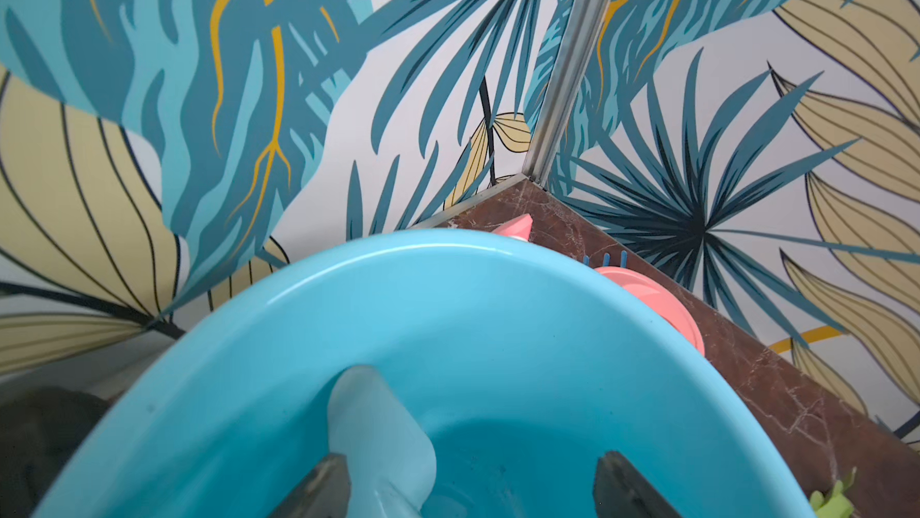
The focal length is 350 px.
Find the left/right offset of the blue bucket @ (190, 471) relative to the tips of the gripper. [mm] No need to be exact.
89 to the left
